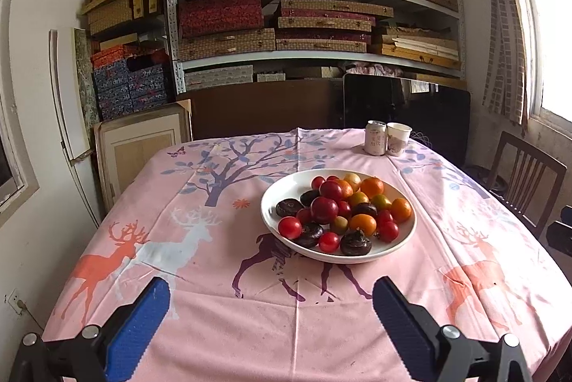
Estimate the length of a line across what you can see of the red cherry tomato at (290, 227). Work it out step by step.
Actual size ≈ 3.3 cm
Edges: (278, 223), (301, 231)
Size in pixels = √((301 − 278)² + (231 − 223)²) = 24 px
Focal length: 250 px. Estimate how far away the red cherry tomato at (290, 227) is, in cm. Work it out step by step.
Distance from the camera = focal length × actual size ÷ size in pixels = 250 × 3.3 ÷ 24 = 34.4 cm
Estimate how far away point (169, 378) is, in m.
0.195
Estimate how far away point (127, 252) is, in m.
0.359
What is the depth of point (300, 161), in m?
0.631
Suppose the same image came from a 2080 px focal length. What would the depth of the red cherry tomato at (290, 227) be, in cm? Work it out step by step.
Distance from the camera = focal length × actual size ÷ size in pixels = 2080 × 3.3 ÷ 24 = 286.0 cm
